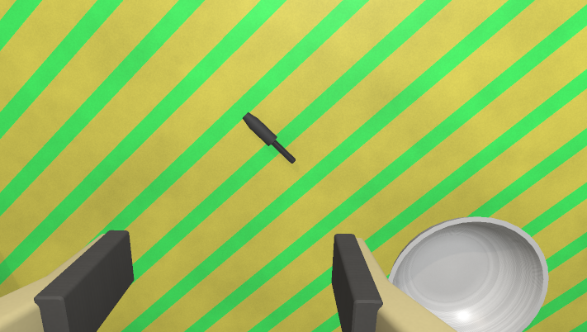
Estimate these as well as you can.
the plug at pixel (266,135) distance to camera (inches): 8.1
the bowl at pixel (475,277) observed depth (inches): 9.3
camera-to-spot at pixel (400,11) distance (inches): 7.7
